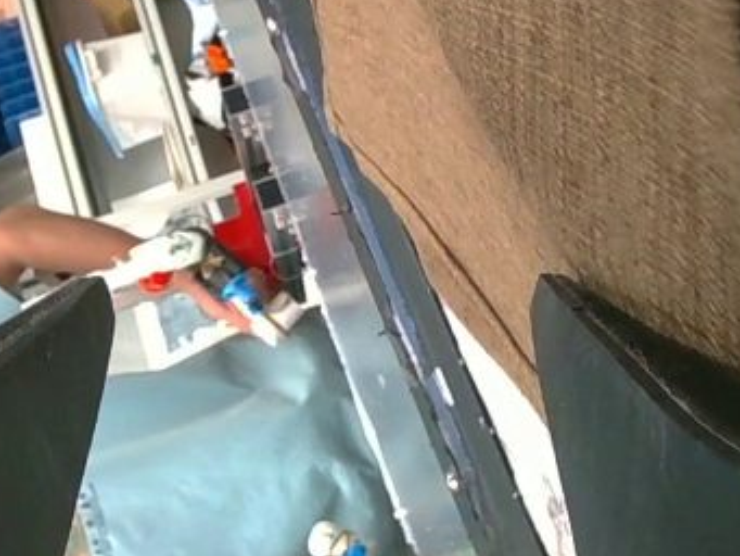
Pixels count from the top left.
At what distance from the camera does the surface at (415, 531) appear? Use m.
0.756 metres
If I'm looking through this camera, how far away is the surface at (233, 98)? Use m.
0.911 metres
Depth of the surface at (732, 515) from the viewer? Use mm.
75 millimetres
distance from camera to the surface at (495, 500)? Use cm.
32.9 centimetres
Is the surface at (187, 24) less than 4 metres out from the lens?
yes
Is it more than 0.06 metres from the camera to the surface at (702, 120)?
yes
